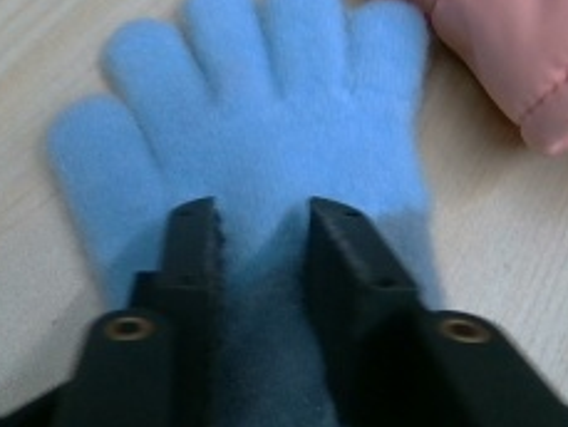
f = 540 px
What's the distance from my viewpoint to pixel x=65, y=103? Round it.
approx. 12 cm
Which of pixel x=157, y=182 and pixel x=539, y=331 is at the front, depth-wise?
pixel x=157, y=182
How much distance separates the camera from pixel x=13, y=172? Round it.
approx. 11 cm
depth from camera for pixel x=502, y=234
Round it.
approx. 13 cm
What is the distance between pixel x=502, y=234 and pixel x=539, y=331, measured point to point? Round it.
approx. 2 cm
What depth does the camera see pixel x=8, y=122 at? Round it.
approx. 12 cm
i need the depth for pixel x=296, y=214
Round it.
approx. 10 cm
